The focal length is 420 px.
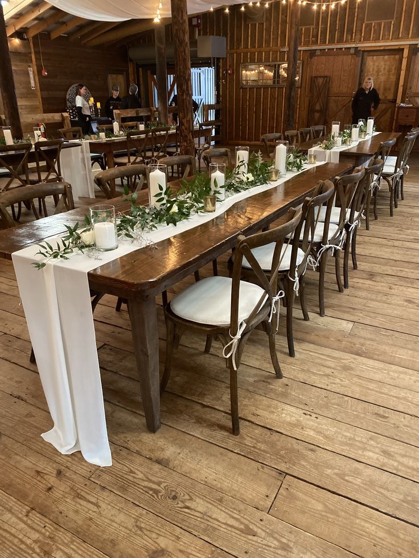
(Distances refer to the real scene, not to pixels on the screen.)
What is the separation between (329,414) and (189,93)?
13.1 ft

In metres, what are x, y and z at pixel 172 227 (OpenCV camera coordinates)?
(-0.18, -0.25, 2.06)

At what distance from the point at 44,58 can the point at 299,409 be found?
36.4ft

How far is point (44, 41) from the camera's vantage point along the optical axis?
1012 cm

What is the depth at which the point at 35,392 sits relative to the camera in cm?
214

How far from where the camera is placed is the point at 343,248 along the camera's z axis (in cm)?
339

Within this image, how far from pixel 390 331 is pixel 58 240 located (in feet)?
6.54

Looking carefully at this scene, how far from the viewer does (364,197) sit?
3.65 metres

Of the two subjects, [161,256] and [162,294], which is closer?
[161,256]

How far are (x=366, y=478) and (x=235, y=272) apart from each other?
95cm

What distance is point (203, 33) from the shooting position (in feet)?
36.6

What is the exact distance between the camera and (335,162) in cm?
396

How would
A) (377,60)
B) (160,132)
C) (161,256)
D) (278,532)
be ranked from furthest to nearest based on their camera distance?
(377,60), (160,132), (161,256), (278,532)

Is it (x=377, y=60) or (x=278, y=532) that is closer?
(x=278, y=532)

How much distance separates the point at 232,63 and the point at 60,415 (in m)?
11.3

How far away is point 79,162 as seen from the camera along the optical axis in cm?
560

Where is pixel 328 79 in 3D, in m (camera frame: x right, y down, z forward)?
(2.88, -4.81, 10.14)

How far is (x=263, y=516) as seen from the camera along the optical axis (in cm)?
149

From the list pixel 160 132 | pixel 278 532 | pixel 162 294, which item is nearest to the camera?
pixel 278 532

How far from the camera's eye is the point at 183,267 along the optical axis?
164cm

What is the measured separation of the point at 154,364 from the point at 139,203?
1168mm

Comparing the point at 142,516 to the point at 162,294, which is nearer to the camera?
the point at 142,516

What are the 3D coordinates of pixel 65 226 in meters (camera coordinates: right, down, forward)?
(-0.72, -0.26, 2.09)
